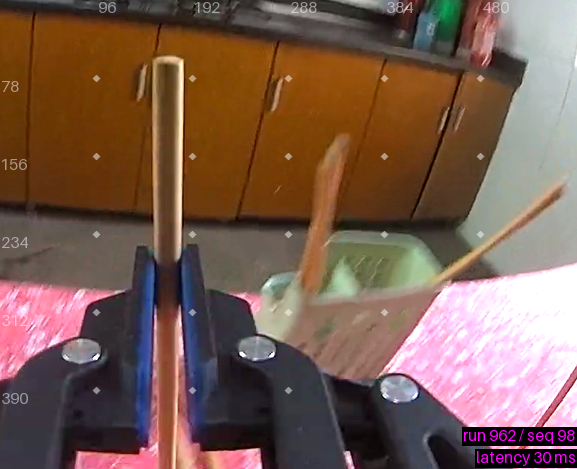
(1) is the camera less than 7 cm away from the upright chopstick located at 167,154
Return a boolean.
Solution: False
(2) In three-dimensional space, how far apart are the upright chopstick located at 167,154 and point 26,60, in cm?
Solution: Approx. 133.7 cm.
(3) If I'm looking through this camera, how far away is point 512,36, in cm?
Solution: Approx. 180.3 cm.
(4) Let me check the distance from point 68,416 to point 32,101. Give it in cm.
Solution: Approx. 140.8 cm.
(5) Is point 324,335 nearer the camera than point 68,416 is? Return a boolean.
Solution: False
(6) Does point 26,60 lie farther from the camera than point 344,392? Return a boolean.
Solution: True
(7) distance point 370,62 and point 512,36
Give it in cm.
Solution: Approx. 86.8 cm.
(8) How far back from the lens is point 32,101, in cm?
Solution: Approx. 119.2 cm.
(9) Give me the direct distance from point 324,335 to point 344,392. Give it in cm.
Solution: Approx. 25.2 cm.
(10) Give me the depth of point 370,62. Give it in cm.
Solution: Approx. 150.6 cm.
